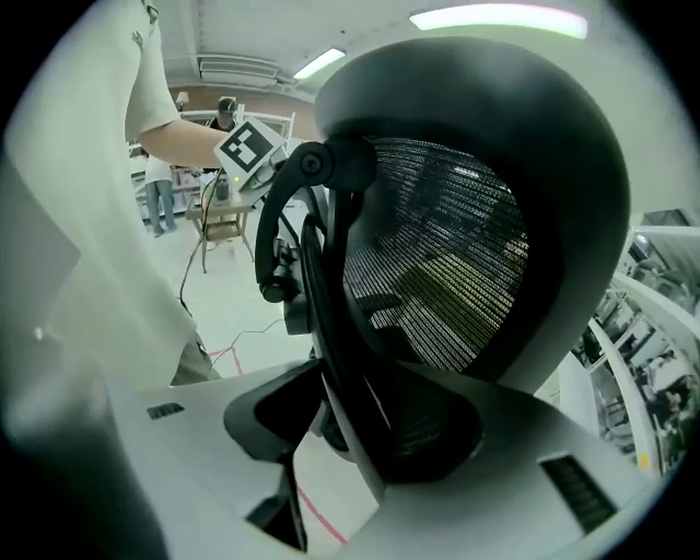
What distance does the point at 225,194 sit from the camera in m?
1.352

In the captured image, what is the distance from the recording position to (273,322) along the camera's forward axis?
4.204ft

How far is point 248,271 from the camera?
63.73 inches

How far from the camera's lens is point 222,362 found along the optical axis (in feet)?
2.956

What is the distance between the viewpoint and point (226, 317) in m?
1.162

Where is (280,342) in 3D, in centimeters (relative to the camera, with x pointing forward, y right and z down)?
(117.2, -54.8, 48.1)

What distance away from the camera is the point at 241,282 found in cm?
148.2

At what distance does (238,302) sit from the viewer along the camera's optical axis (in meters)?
1.308

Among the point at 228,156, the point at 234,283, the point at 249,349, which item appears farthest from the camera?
the point at 234,283

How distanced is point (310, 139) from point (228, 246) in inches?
128.63

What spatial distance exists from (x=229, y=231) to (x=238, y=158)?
188.6 cm

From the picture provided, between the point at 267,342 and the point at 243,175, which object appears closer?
the point at 243,175

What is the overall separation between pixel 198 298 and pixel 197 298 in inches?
0.40

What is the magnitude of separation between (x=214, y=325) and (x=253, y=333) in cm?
33.3

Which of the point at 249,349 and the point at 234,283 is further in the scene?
the point at 234,283

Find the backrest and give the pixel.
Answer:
(448, 263)

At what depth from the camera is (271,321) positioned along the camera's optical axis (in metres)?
1.279

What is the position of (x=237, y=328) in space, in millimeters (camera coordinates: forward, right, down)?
(1130, -898, 381)
